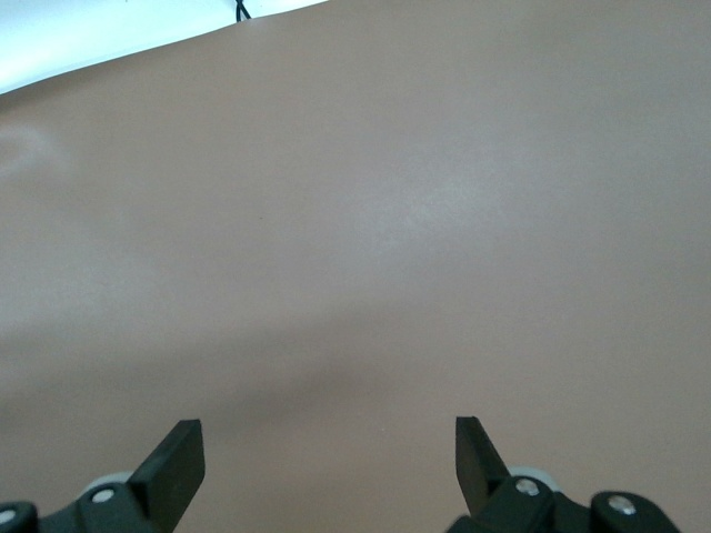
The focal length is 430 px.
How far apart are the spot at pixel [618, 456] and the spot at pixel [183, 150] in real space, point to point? The distance separating the spot at pixel [618, 456] and the spot at pixel [183, 150] is roughly 77.0 centimetres.
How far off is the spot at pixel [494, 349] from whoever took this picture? Relative to the camera, the spot at pixel [494, 349] sits at a depth of 61.4 centimetres.
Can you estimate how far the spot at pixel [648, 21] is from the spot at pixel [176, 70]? The distance separating the spot at pixel [176, 70] and the spot at pixel [648, 21] is roughly 67.1 centimetres.
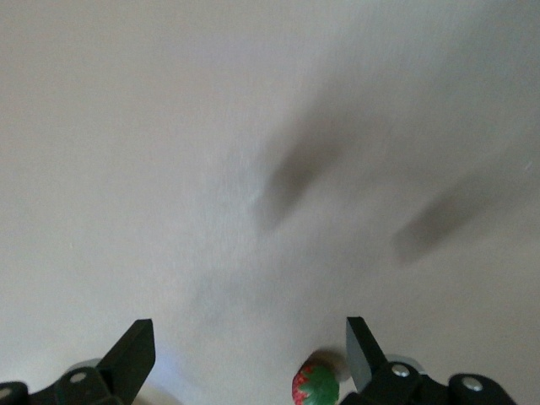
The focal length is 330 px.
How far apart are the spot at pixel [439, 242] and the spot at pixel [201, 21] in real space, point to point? The distance separating the spot at pixel [439, 242] and the spot at pixel [201, 21] is roughly 16.7 centimetres.
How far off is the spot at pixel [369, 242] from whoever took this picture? Relative to the camera, the spot at pixel [369, 242] sits at a depth of 18.2 centimetres.
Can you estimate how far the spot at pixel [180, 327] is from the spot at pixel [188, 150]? The distance separating the spot at pixel [188, 150] and the spot at pixel [180, 327] is roughly 14.3 centimetres.
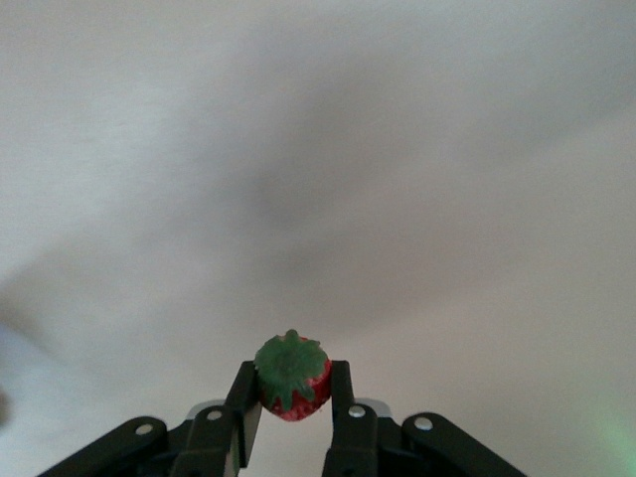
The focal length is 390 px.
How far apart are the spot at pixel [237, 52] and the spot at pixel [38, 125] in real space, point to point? The distance separating the spot at pixel [237, 52] and the spot at pixel [38, 125] is roughly 18.2 centimetres.
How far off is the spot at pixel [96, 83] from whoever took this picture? Relative to the camera, the spot at pixel [96, 83] sits at a depth of 28.2 centimetres.
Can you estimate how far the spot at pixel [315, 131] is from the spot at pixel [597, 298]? The distance separating the spot at pixel [597, 298] and the spot at pixel [315, 131] is roughly 27.4 centimetres.
